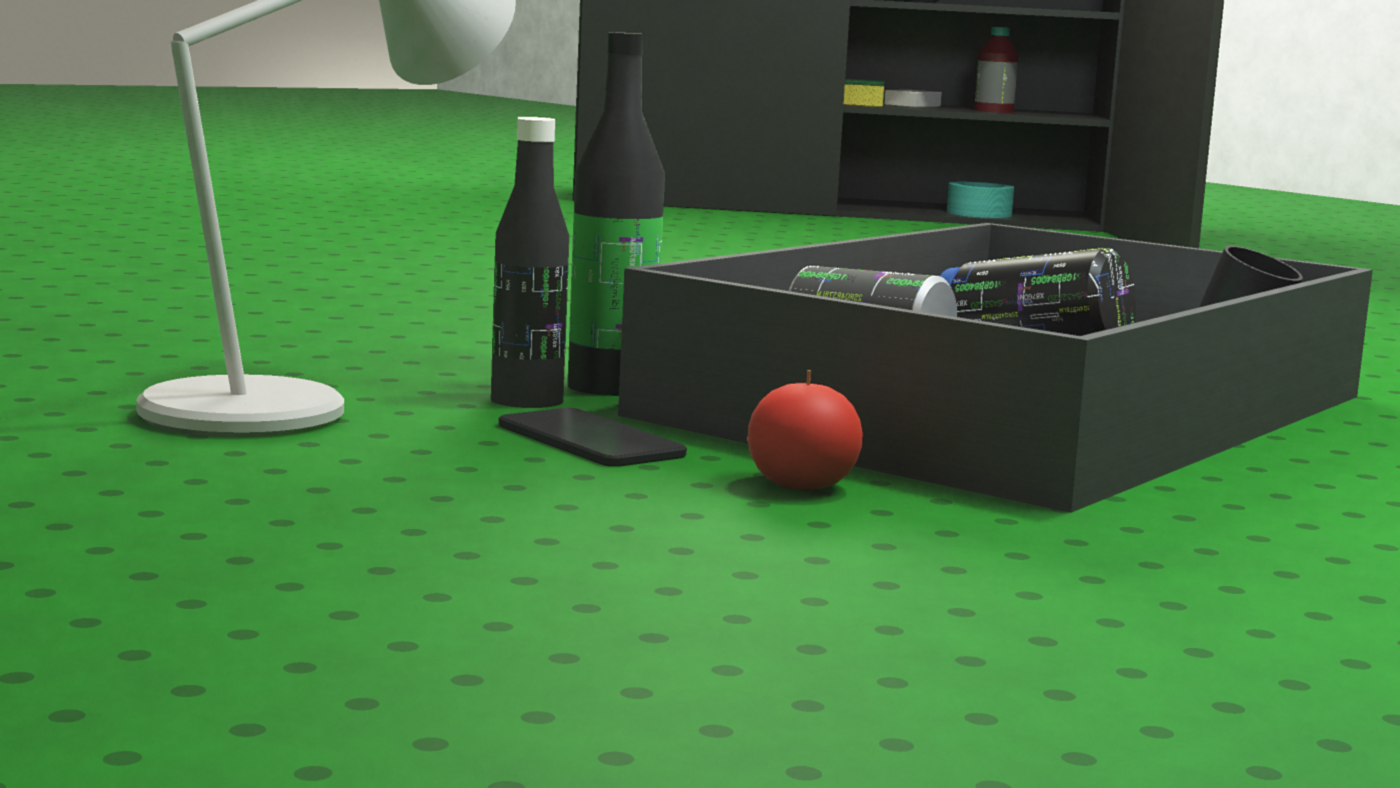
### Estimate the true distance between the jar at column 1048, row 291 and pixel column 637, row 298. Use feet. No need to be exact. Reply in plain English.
Approximately 1 foot.

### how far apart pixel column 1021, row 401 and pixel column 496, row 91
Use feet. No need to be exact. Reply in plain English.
My estimate is 17 feet.

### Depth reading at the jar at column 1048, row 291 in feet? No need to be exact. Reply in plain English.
5 feet.

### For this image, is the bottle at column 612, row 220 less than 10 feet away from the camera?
Yes.

